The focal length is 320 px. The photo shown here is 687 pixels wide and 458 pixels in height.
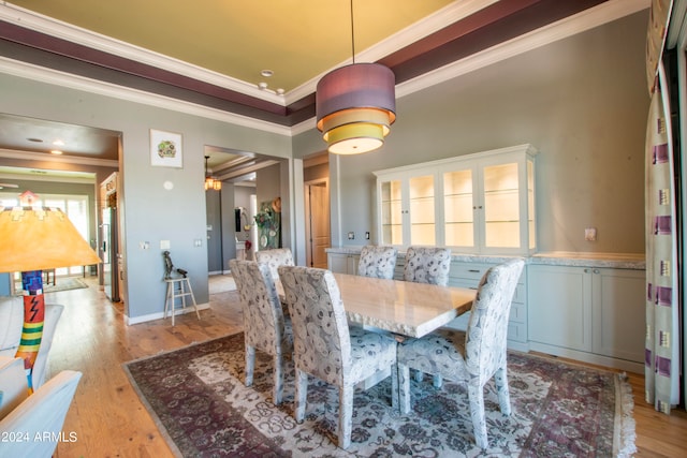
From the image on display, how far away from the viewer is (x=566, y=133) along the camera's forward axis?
3.02 meters

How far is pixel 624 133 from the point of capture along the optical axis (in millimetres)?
2740

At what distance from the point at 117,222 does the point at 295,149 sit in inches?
126

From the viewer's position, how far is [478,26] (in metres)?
2.89

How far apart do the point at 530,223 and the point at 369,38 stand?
2.55 meters

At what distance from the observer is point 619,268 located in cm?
255

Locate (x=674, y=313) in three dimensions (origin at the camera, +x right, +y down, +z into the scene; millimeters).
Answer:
(2019, 517, 1954)

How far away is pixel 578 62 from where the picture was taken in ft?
9.61

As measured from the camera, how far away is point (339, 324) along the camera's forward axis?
172 cm

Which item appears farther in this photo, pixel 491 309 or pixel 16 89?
pixel 16 89

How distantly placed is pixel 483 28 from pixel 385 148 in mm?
1867

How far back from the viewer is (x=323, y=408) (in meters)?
2.16

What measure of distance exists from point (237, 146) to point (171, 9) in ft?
7.94

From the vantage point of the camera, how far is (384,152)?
4.52 meters

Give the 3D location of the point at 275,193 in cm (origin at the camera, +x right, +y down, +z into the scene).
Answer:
(-148, -77, 696)

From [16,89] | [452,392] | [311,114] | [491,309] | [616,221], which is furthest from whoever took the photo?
[311,114]

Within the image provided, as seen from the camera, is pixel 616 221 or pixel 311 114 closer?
pixel 616 221

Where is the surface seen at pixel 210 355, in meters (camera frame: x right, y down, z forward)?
(-1.29, 1.24, 3.13)

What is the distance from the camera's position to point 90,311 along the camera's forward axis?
498 cm

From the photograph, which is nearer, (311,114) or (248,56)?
(248,56)

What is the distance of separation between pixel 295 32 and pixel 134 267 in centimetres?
350

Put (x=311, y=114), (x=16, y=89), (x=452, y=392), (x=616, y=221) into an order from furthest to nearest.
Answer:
(x=311, y=114) → (x=16, y=89) → (x=616, y=221) → (x=452, y=392)

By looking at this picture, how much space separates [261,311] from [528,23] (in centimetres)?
338
